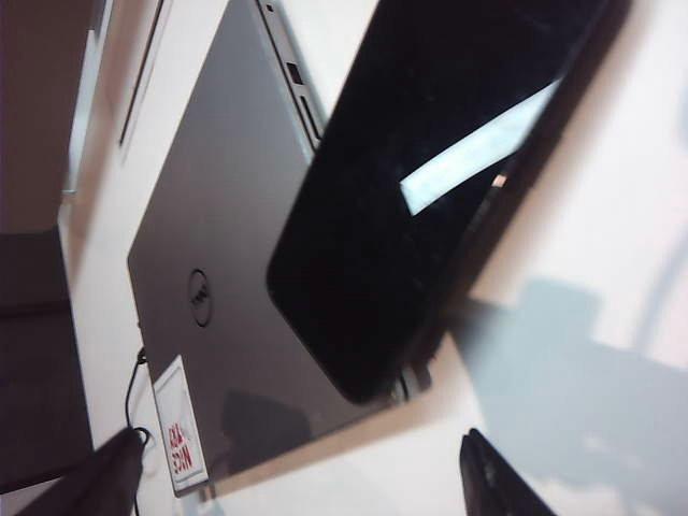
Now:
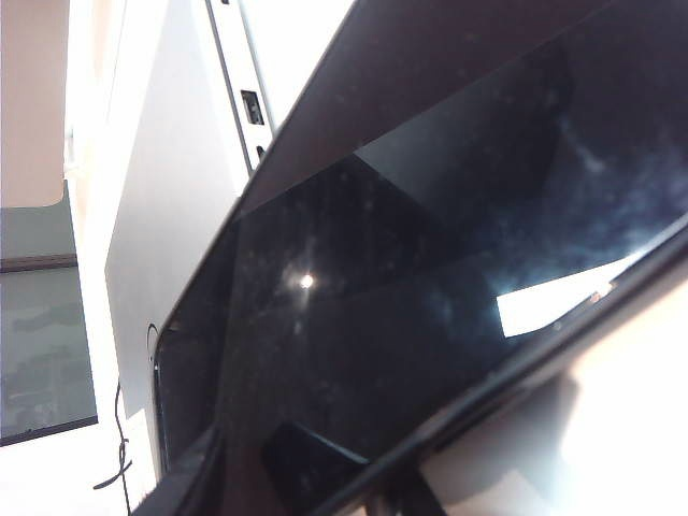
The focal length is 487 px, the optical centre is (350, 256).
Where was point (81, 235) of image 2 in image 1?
[92, 251]
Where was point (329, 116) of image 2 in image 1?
[360, 52]
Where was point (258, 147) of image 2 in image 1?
[301, 97]
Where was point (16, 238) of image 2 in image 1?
out of view
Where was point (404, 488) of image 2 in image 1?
on the gripper
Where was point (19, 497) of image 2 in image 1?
out of view
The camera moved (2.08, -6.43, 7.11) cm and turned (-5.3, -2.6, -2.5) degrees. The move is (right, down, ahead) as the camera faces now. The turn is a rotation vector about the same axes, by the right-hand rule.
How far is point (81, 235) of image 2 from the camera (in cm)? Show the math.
Match in image 1: (92, 251)
Lens distortion: small
Without the rotation = (92, 251) rotated by (5.3, 2.6, 2.5) degrees = (120, 196)
Disparity in x = 120 - 81 = 39 px
Pixels from centre = 120 - 350 = -230 px
Depth = (focal length · move right - pixels from centre · move ahead) / disparity = (487 · 2.08 - (-230) · 7.11) / 39 = (1012.96 - (-1635.3)) / 39 = 2648.26 / 39 = 67.9 cm
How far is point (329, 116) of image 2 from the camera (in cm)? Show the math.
Match in image 1: (360, 52)
Lens distortion: small
Without the rotation = (360, 52) rotated by (5.3, 2.6, 2.5) degrees = (393, -3)
Disparity in y = -3 - 116 = -119 px
Pixels from centre = -3 - 256 = -259 px
Depth = (focal length · move down - pixels from centre · move ahead) / disparity = (487 · (-6.43) - (-259) · 7.11) / (-119) = (-3131.41 - (-1841.49)) / (-119) = -1289.92 / (-119) = 10.8 cm
